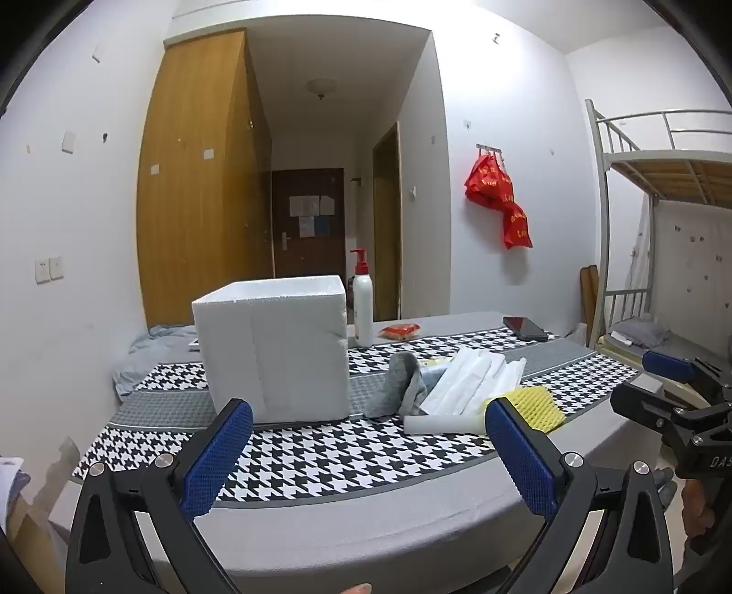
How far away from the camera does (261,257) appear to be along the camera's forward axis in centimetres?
273.2

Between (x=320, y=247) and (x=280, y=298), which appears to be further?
(x=320, y=247)

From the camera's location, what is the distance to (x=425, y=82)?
1433mm

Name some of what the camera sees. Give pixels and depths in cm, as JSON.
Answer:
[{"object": "white foam box", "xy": [275, 352], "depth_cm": 30.1}]

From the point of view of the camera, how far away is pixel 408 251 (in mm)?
2185

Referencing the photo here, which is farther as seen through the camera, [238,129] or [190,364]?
[238,129]

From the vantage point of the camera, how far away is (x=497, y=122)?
4.588ft

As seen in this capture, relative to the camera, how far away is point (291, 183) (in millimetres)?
3599

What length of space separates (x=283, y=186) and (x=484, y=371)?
158.22 inches

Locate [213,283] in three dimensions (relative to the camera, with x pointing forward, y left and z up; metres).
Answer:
(1.391, 0.858, 0.196)

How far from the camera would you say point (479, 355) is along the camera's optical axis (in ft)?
1.242

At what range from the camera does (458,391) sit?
1.103 ft

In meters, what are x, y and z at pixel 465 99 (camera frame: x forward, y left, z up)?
(1.316, -0.626, 1.397)

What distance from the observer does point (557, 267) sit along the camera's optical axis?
70.25 inches

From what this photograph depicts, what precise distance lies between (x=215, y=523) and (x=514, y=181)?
81.17 inches

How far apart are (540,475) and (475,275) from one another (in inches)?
67.23

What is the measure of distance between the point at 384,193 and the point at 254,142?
1472mm
